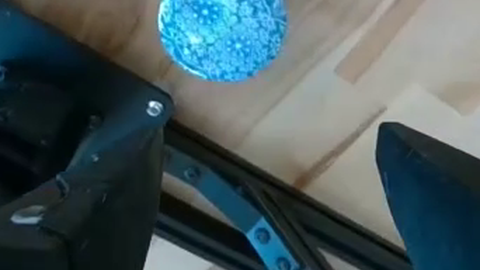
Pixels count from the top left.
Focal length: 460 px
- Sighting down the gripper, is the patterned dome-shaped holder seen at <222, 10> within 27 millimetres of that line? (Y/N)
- Y
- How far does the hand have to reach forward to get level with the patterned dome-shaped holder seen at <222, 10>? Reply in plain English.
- Roughly 118 millimetres ahead of the tips.
